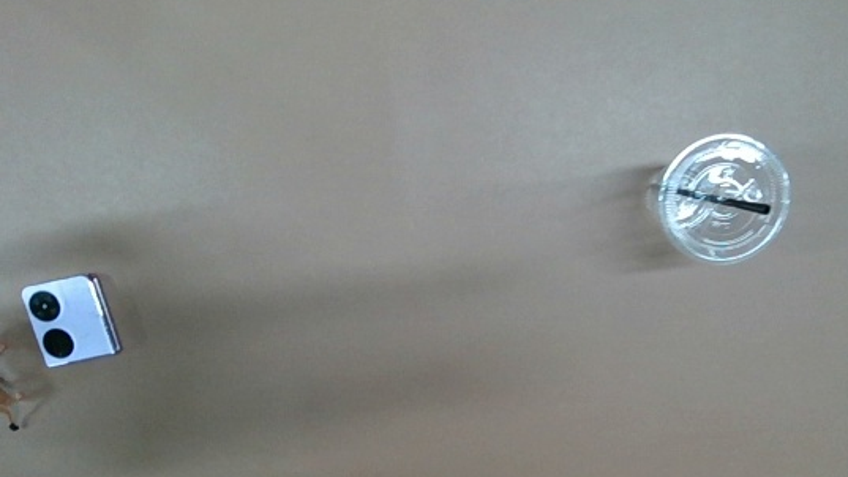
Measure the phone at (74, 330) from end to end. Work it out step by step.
True span ≈ 8.4 cm
Edge pixels: (57, 279), (84, 359)
Apparent span = √((84 − 57)² + (359 − 279)²) = 84 px
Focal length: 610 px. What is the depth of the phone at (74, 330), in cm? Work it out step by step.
Depth = focal length × true span / apparent span = 610 × 8.4 / 84 = 61.0 cm
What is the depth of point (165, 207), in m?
0.608
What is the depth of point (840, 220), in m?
0.595
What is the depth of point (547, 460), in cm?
65.3
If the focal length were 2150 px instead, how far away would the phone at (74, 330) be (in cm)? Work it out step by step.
Depth = focal length × true span / apparent span = 2150 × 8.4 / 84 = 215.0 cm
